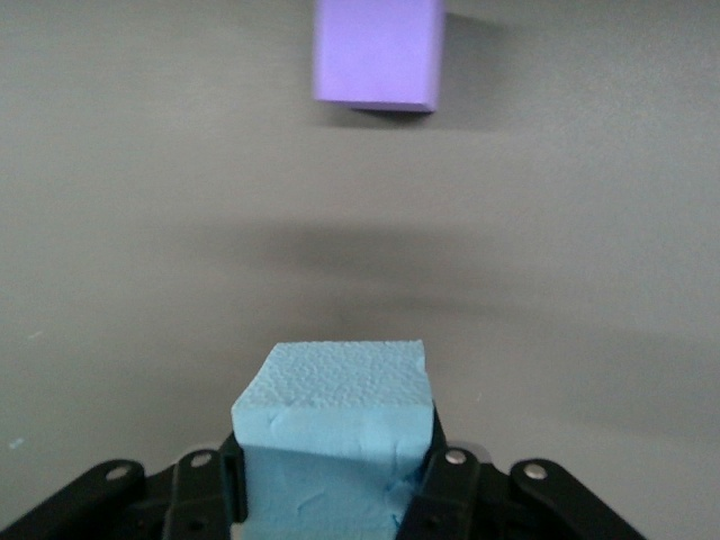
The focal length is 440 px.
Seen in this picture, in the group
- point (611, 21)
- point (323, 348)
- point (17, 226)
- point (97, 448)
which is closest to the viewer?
point (323, 348)

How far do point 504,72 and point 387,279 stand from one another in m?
0.154

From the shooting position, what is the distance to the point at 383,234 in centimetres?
31.0

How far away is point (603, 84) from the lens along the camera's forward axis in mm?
253

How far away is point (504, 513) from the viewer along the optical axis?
0.102m

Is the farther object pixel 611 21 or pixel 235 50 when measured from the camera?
pixel 235 50

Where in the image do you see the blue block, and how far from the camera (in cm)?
(333, 433), 11.6 cm

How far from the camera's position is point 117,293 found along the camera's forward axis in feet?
1.261

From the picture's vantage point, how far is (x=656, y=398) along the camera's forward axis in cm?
29.3

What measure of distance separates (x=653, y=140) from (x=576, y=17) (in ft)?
0.276

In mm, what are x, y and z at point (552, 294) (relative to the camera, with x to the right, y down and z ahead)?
(128, 15, 292)

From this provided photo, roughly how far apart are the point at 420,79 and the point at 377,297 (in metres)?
0.156

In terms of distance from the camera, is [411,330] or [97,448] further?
[97,448]

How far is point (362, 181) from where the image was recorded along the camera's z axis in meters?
0.304

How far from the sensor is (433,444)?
12.4 centimetres

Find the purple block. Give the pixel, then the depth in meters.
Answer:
(376, 53), 0.224 meters

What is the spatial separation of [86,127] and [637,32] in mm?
393

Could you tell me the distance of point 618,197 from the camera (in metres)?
0.267

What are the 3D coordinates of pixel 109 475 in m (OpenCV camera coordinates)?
(-0.062, 0.050, 0.106)
